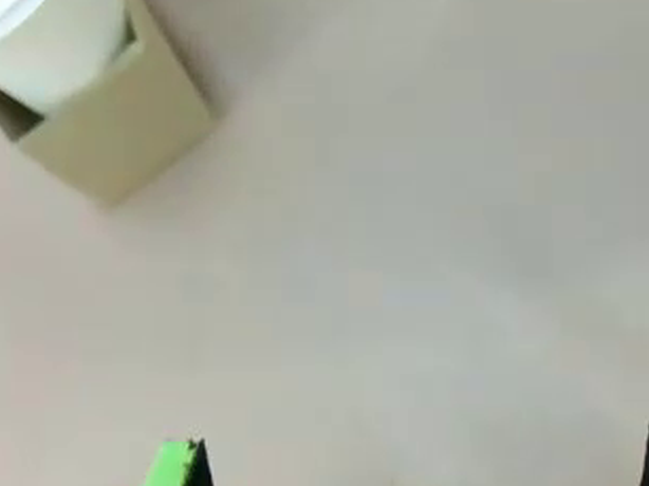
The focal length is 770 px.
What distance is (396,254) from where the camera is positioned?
1.241 feet

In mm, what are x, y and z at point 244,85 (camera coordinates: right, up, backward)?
(-46, 89, -430)

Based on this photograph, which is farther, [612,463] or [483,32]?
[483,32]

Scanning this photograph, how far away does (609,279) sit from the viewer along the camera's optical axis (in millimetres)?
348

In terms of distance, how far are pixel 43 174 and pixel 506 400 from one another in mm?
300

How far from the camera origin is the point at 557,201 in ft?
1.197

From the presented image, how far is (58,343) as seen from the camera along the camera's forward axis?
413 millimetres

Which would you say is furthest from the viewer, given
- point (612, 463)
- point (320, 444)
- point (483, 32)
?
point (483, 32)

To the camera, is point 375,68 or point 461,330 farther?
point 375,68

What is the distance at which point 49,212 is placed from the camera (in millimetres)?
440

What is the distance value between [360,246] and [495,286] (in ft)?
0.231

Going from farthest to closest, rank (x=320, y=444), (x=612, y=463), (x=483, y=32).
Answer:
(x=483, y=32) > (x=320, y=444) > (x=612, y=463)

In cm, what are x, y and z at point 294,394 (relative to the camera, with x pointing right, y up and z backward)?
(-1.5, -7.4, -37.1)

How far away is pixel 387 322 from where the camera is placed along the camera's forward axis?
0.369 meters

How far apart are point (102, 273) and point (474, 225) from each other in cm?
20.5

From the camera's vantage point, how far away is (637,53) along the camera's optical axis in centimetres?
37.6

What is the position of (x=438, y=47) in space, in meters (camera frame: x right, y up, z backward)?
(0.061, 0.107, -0.406)

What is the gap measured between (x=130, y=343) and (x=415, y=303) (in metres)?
0.154

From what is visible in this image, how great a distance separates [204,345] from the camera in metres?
0.390

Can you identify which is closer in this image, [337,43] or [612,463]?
[612,463]

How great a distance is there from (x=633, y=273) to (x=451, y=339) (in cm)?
9.3

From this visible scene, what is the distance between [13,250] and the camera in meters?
0.439

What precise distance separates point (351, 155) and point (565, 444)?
0.181 metres
